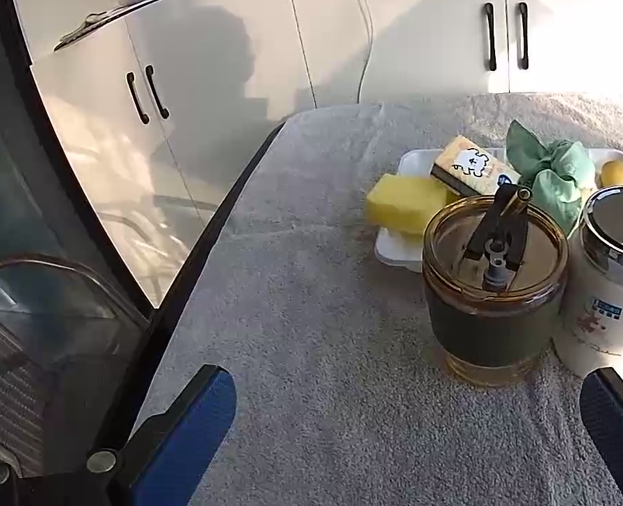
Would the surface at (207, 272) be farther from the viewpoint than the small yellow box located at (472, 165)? yep
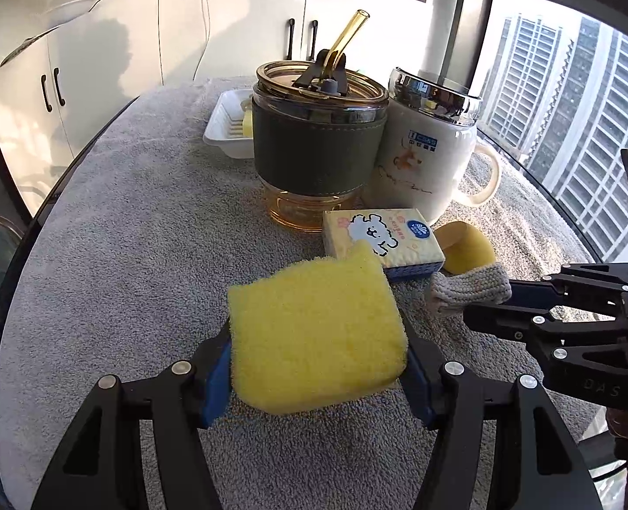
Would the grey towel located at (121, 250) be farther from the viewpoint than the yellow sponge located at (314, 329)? yep
